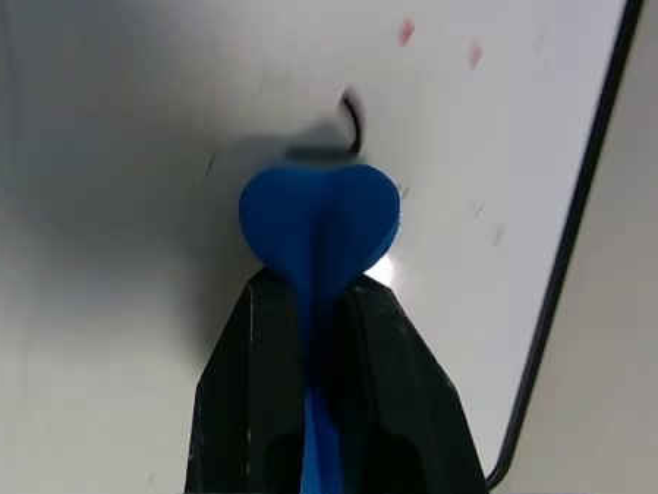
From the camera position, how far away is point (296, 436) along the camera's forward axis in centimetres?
8.1

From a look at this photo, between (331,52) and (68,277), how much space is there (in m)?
0.078

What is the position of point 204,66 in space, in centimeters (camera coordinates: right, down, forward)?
(-2.7, -3.8, 12.0)

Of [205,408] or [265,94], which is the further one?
[265,94]

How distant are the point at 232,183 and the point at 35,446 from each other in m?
0.082

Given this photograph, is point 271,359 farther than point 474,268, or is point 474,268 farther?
point 474,268

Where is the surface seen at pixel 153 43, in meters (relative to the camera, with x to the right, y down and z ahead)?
(-0.036, -0.042, 0.115)

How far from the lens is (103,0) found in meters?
0.110

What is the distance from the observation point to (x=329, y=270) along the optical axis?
113mm

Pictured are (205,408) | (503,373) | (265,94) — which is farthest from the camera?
(503,373)

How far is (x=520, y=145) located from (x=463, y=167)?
0.053 feet

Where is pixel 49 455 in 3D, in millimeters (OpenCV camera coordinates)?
(-70, 53, 137)

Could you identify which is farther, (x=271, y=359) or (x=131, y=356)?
(x=131, y=356)

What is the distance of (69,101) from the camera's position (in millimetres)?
114

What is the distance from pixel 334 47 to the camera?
12.7 cm

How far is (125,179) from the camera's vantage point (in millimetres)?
122

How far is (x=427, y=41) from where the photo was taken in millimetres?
134

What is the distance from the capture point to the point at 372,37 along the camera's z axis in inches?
5.09

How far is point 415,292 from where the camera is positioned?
0.510 ft

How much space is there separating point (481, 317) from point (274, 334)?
0.085 meters

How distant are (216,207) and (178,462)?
71mm

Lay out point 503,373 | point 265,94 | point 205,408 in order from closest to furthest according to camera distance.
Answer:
point 205,408
point 265,94
point 503,373

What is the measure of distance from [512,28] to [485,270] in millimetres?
61
